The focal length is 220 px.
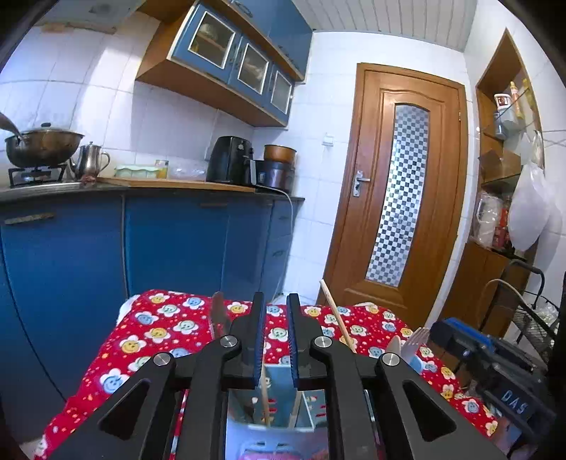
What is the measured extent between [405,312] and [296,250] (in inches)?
37.30

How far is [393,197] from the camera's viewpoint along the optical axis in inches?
50.44

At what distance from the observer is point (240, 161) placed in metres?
1.124

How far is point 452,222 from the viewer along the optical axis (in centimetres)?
109.9

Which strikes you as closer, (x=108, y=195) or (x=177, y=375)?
(x=177, y=375)

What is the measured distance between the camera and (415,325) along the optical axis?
129.1 centimetres

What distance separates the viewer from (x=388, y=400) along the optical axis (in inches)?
1.89

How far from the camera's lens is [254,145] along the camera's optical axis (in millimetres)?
1659

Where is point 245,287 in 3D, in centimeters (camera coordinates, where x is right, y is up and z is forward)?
(-18.1, -24.9, 119.2)

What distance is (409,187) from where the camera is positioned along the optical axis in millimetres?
1222

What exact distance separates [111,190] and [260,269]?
97.2 centimetres

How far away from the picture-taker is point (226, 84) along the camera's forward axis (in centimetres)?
86.6

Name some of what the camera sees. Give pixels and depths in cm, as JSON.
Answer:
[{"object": "fork", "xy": [414, 345], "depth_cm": 17.9}]

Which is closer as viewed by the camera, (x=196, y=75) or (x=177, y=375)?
(x=177, y=375)

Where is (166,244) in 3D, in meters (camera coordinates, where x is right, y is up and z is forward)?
(-0.361, -0.007, 0.645)

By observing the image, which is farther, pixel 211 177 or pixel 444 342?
pixel 211 177

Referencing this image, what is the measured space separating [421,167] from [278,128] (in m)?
1.092

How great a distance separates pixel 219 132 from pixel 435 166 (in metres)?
1.469
